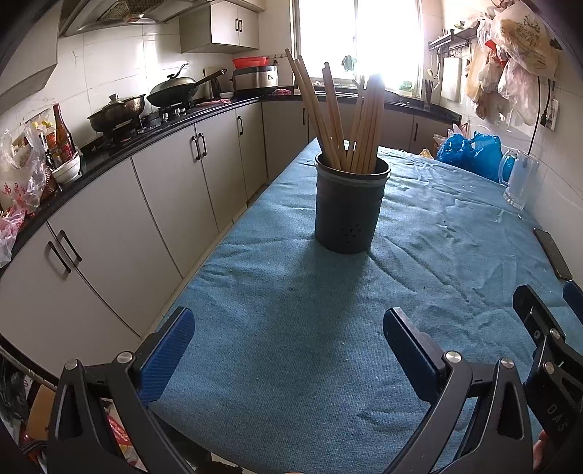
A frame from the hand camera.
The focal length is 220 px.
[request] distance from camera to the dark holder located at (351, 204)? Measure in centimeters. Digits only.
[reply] 21.7
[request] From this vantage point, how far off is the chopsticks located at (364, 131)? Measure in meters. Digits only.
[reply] 0.231
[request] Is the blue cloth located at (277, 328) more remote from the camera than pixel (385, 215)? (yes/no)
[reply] no
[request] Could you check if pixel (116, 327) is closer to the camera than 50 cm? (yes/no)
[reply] no
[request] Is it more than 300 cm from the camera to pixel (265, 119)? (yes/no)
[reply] no
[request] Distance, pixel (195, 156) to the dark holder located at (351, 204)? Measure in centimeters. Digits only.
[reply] 100.2
